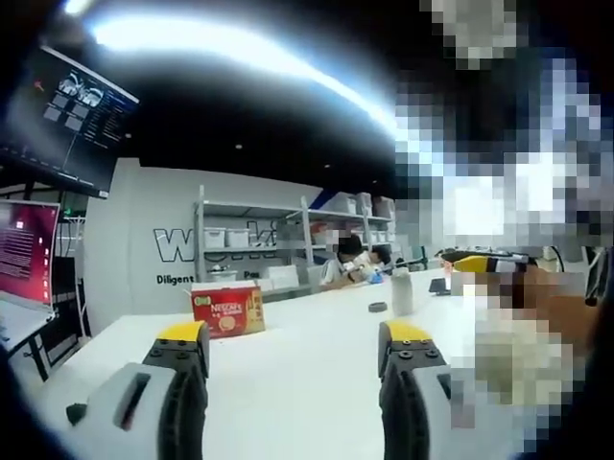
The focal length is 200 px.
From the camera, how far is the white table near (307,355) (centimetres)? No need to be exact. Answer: 43 centimetres.
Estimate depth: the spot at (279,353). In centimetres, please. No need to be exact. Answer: 46 centimetres.
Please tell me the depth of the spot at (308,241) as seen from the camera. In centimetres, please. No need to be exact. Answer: 283 centimetres.
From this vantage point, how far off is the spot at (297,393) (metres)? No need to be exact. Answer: 0.26 metres.
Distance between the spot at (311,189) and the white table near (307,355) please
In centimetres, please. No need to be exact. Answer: 380 centimetres.
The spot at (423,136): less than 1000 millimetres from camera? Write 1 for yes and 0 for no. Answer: 0
